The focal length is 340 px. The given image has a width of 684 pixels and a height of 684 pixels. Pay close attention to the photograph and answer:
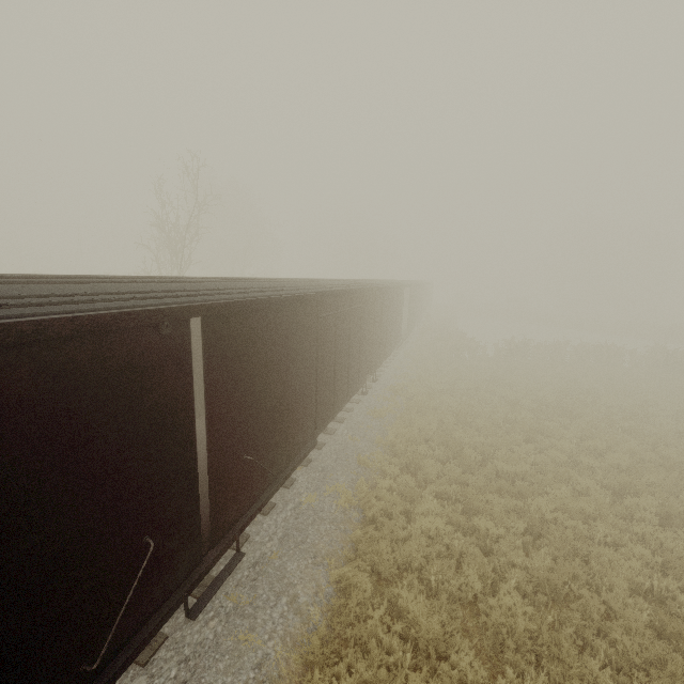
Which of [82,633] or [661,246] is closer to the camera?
[82,633]

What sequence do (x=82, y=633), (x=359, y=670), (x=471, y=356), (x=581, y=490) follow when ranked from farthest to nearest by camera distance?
(x=471, y=356) → (x=581, y=490) → (x=359, y=670) → (x=82, y=633)

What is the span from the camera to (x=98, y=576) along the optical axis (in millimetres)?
3232

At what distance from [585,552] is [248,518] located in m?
6.92

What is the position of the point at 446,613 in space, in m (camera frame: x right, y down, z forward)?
(1.66, 4.34, 5.45)

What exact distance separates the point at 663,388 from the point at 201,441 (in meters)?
23.5

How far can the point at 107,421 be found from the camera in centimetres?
318

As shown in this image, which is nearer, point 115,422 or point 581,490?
point 115,422

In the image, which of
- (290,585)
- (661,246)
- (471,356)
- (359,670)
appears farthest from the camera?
(661,246)

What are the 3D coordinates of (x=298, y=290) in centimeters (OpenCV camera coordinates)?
(-92, -110, 725)

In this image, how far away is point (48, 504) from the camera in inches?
109

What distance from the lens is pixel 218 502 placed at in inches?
193

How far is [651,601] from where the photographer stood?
6461 millimetres

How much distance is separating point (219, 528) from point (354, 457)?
5.70 metres

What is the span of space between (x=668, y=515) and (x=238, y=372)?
35.3 feet

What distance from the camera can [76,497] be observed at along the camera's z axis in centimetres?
296

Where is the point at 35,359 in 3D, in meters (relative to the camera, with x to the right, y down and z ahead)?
(-2.31, 0.13, 2.58)

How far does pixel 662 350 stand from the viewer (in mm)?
24594

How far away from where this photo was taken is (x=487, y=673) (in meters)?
5.03

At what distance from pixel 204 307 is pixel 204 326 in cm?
33

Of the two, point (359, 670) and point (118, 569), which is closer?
point (118, 569)
